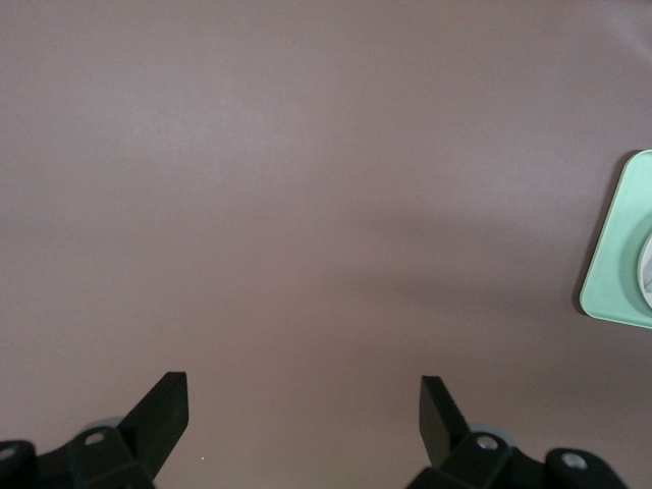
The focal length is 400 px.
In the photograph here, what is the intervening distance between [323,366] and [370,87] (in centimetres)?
43.4

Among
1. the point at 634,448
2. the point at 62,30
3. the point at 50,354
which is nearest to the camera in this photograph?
the point at 62,30

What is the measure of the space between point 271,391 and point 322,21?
22.26 inches

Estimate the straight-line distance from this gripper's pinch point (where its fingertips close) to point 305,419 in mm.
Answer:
541

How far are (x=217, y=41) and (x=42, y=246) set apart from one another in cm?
40.2

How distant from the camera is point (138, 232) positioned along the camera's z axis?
59.3 centimetres

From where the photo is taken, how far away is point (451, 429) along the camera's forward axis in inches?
4.51

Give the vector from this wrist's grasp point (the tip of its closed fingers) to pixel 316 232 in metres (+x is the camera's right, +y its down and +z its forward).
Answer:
(-0.009, -0.087, 0.435)

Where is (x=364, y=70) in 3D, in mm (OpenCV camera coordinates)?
(50, -253, 558)

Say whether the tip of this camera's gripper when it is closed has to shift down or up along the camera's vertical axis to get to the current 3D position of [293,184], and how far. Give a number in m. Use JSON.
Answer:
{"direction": "up", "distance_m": 0.157}

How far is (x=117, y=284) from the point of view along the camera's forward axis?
60.7cm

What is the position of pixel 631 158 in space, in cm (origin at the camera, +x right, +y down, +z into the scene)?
(45.2, -13.6, 58.6)

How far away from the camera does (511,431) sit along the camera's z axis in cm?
67.0

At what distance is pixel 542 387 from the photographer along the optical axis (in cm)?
65.7

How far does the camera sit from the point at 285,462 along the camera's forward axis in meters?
0.67

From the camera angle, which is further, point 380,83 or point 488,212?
point 488,212

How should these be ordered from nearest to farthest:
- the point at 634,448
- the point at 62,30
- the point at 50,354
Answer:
the point at 62,30 < the point at 50,354 < the point at 634,448

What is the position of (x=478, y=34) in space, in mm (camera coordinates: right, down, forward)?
(211, -303, 553)

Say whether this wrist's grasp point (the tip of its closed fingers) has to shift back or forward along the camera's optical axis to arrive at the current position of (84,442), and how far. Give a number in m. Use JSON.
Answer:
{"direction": "back", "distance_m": 0.062}

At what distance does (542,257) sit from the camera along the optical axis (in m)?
0.61

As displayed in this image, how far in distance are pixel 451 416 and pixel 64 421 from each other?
2.454ft

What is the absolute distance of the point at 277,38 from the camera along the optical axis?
0.55 meters

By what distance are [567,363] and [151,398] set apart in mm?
706

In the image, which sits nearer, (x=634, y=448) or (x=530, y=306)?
(x=530, y=306)

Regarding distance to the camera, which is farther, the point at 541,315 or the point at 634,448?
the point at 634,448

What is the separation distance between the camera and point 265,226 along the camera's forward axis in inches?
23.46

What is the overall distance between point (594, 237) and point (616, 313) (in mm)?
132
